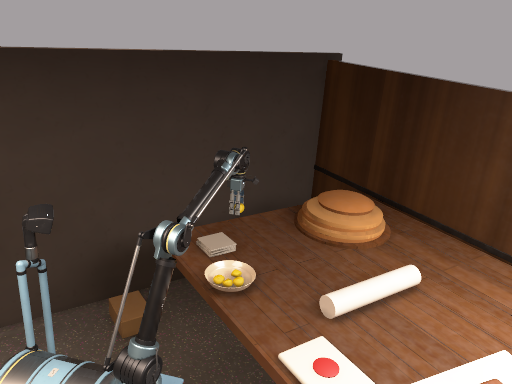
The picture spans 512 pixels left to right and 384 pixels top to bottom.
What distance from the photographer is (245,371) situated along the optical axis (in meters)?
2.78

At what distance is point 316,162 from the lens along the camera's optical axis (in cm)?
404.1

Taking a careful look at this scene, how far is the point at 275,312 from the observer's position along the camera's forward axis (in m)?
2.09

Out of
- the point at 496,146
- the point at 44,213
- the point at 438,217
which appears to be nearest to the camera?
the point at 44,213

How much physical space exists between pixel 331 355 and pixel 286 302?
41.2 centimetres

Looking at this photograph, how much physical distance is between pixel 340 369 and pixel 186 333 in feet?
5.19

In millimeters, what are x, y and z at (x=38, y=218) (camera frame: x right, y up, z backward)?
(-837, -102, -1721)

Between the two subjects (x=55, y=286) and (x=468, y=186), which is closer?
(x=468, y=186)

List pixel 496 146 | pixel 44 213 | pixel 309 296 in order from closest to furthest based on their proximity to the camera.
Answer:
1. pixel 44 213
2. pixel 309 296
3. pixel 496 146

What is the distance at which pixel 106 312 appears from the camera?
10.560 feet

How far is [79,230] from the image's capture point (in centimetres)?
306.1

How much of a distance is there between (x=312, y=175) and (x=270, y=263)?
1.75 m

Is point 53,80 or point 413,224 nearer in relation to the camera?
point 53,80

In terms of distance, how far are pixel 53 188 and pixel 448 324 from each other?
2418 mm

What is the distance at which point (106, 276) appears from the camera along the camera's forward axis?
329.8 centimetres

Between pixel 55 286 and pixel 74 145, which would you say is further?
pixel 55 286

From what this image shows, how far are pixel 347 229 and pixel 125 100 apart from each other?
1.65 meters

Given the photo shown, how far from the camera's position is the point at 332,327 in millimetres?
2013

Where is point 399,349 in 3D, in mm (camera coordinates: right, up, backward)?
(612, -672, -1907)

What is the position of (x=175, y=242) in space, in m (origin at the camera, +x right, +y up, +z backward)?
(-0.289, -0.181, -1.605)

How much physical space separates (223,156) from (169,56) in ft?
4.58

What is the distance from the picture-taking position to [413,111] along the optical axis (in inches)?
121.73

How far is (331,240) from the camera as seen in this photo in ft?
9.04
